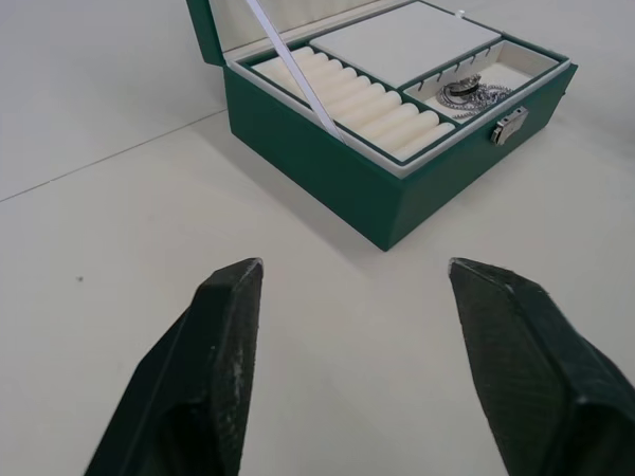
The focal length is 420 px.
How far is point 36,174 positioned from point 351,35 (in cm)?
26.2

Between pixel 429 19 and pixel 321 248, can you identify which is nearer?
pixel 321 248

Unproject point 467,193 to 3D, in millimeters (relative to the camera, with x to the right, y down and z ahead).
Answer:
(109, -33, 302)

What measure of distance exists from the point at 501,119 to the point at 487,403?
23.9 centimetres

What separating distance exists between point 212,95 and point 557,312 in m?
0.36

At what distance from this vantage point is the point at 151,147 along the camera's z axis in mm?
321

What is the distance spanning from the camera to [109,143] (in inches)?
12.73

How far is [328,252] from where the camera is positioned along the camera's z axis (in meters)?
0.26

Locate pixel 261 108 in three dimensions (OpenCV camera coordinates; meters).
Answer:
(-0.038, -0.089, 0.284)

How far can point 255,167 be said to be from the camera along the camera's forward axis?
310 mm

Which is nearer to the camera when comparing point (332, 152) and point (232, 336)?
point (232, 336)

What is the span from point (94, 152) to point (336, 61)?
0.20 meters

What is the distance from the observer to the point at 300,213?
0.28m

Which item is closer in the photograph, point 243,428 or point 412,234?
point 243,428

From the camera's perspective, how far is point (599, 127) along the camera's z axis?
0.36 m

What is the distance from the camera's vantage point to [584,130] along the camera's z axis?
0.36 meters

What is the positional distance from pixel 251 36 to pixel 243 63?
0.04m

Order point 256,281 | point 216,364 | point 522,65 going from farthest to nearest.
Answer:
point 522,65 → point 256,281 → point 216,364

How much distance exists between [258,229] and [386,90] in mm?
132

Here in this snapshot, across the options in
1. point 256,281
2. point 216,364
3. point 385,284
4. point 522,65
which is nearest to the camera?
point 216,364

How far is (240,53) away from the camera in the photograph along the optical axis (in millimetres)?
307

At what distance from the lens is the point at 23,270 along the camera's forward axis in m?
0.24

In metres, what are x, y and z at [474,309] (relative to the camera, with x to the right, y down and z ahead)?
(0.032, 0.015, 0.085)
